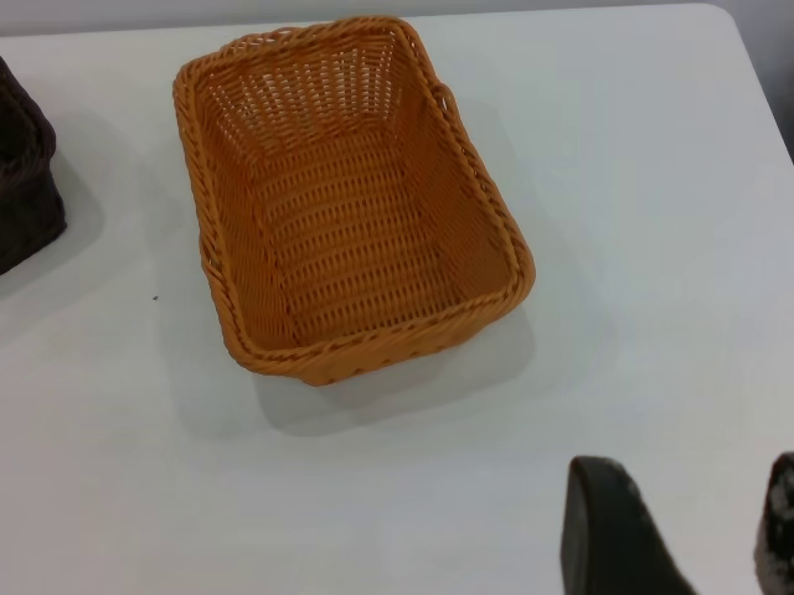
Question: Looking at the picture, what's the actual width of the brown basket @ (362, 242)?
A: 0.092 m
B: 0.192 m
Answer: B

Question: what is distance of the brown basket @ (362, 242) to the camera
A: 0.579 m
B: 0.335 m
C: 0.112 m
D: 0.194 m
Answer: A

